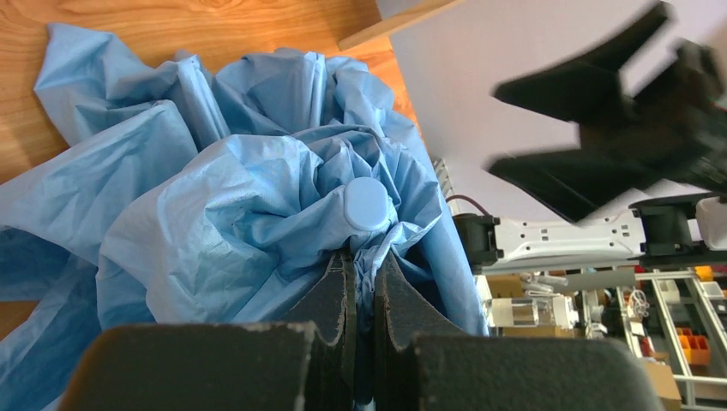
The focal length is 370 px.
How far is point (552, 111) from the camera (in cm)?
31.1
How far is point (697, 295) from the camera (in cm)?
386.4
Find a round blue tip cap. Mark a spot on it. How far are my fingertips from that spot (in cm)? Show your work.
Where the fingertips would meet: pixel (366, 252), depth: about 14.9 cm
Round blue tip cap: pixel (364, 193), depth: about 12.6 cm
Ahead = object depth - fingertip depth = 12.6 - 14.9 = -2.3 cm
Right of the fingertips: about 0.0 cm
Down from the fingertips: about -2.3 cm
Straight-line distance = sqrt(ahead^2 + right^2 + down^2) = sqrt((-2.3)^2 + 0.0^2 + (-2.3)^2) = 3.3 cm
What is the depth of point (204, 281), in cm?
12.1
